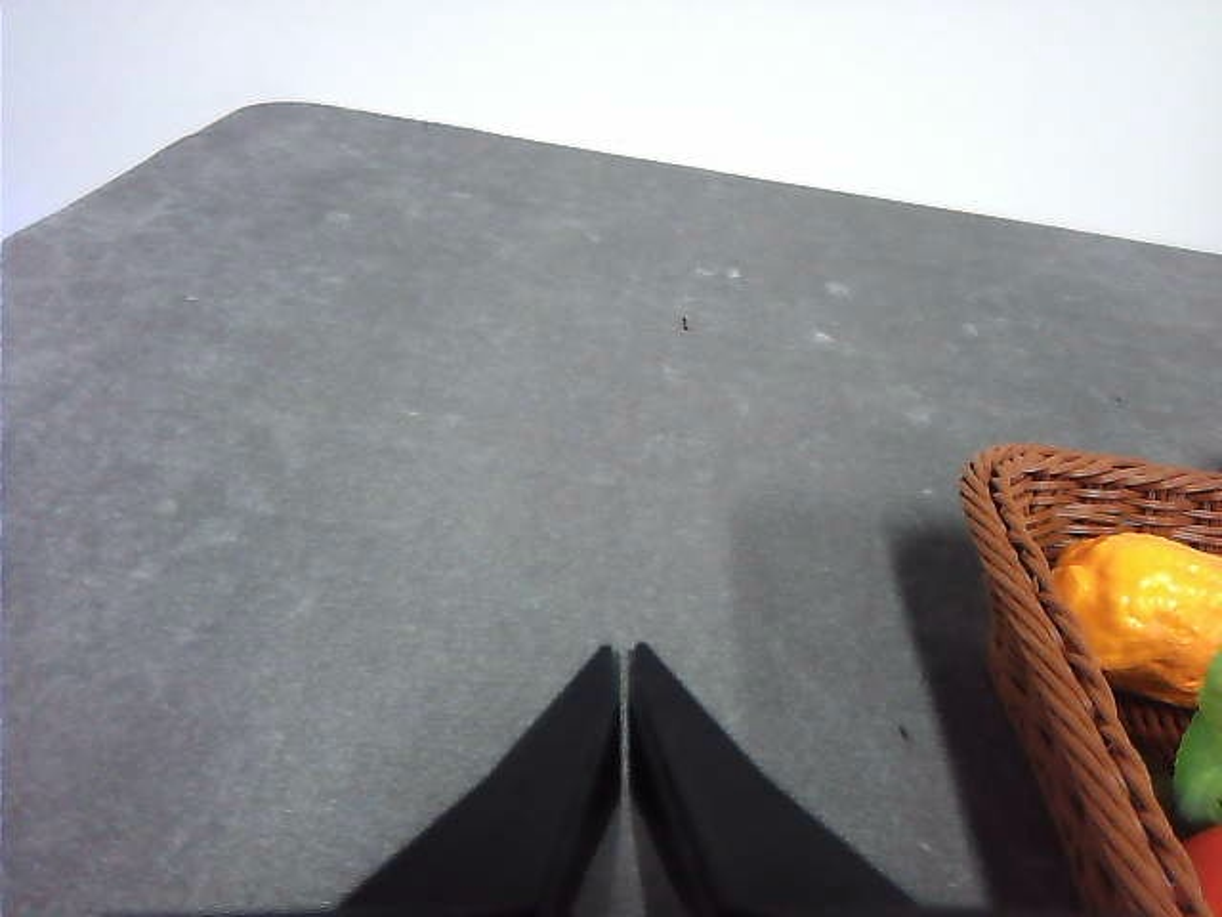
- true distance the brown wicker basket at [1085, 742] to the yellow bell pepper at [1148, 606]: 8 cm
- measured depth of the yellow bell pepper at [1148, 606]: 25 cm
